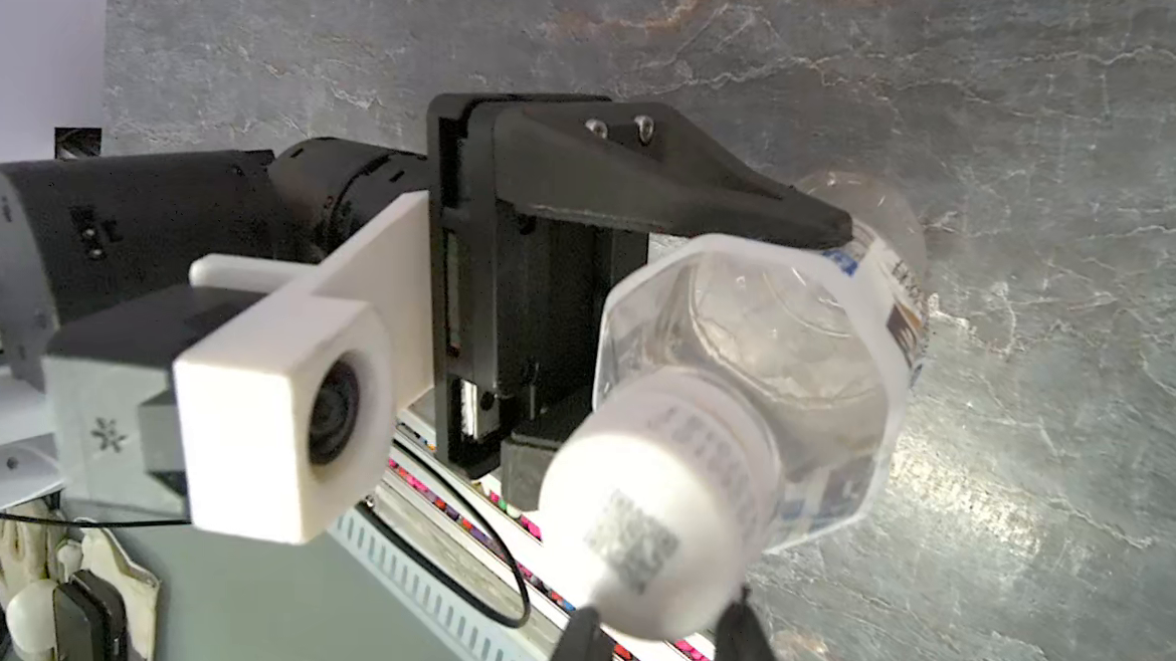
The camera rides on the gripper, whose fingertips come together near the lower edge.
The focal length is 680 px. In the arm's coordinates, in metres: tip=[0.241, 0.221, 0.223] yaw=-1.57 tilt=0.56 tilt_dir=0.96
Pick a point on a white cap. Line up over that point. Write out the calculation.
White cap: at (658, 490)
Going straight down, the gripper lands at: (891, 323)
Offset right in the image: about 0.000 m
Offset up in the image: about 0.023 m, after correcting for the viewing angle (in raw pixels, the point is below the landing spot)
Image right, in the arm's axes = (cos(yaw), sin(yaw)) = (cos(-1.57), sin(-1.57)) = (0.001, -1.000)
Image up, in the arm's axes = (-sin(yaw), cos(yaw)) = (1.000, 0.001)
Move = offset right * image right + offset up * image up = 0.000 * (0.001, -1.000) + 0.023 * (1.000, 0.001) = (0.023, 0.000) m
Target = tip + move = (0.241, 0.221) + (0.023, 0.000) = (0.264, 0.221) m
Distance to move = sqrt(0.023^2 + 0.000^2) = 0.023 m
Lined up to begin with (within 0.02 m)? 0.023 >= 0.02, so no
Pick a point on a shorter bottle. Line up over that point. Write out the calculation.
Shorter bottle: at (732, 444)
Going straight down, the gripper lands at: (891, 323)
Offset right in the image: about 0.006 m, after correcting for the viewing angle (in raw pixels, the point is left of the landing spot)
Offset up in the image: about 0.026 m, after correcting for the viewing angle (in raw pixels, the point is below the landing spot)
Image right, in the arm's axes = (cos(yaw), sin(yaw)) = (cos(-1.57), sin(-1.57)) = (0.001, -1.000)
Image up, in the arm's axes = (-sin(yaw), cos(yaw)) = (1.000, 0.001)
Move = offset right * image right + offset up * image up = 0.006 * (0.001, -1.000) + 0.026 * (1.000, 0.001) = (0.026, -0.006) m
Target = tip + move = (0.241, 0.221) + (0.026, -0.006) = (0.267, 0.215) m
Distance to move = sqrt(0.026^2 + (-0.006)^2) = 0.027 m
Lined up to begin with (within 0.02 m)? 0.027 >= 0.02, so no
